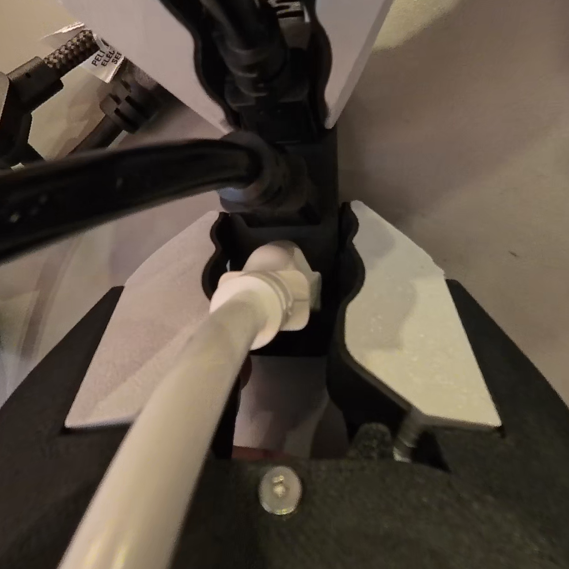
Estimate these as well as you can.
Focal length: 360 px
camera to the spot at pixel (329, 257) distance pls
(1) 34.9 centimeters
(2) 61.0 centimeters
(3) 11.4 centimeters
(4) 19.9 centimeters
3
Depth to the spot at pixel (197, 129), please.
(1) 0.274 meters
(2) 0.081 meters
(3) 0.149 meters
3
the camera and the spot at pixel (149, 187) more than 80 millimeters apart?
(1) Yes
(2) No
2
